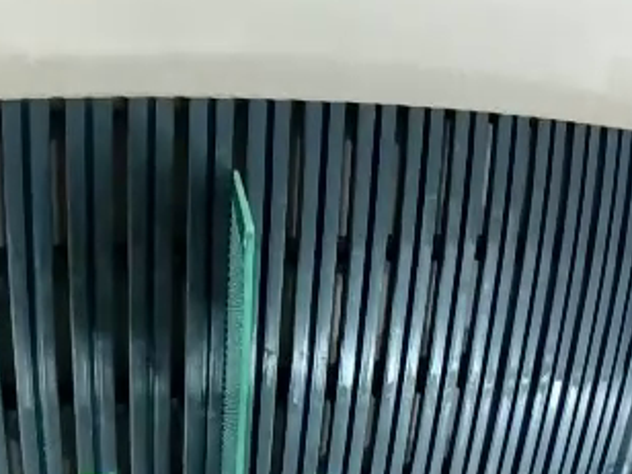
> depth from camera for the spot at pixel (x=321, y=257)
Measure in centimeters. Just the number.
21.0
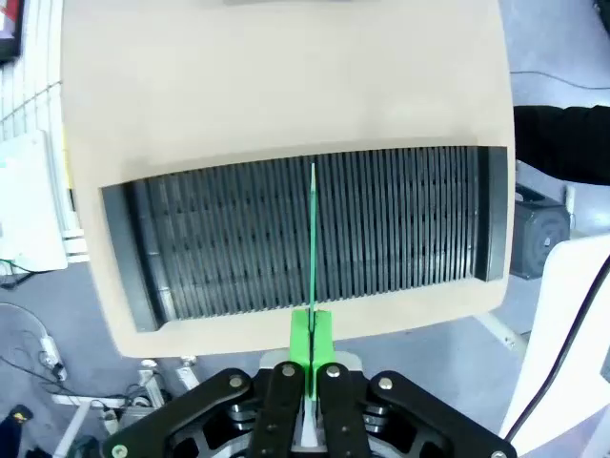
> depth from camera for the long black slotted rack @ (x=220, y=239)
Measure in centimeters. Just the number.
37.9
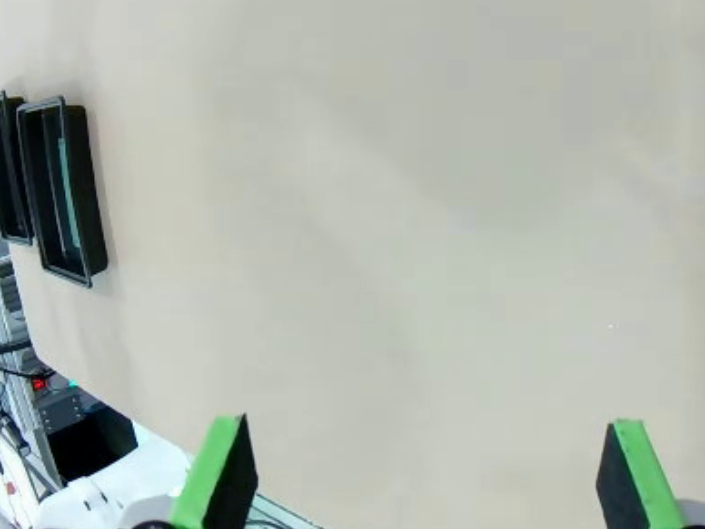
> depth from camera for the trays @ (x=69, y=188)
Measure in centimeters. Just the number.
59.3
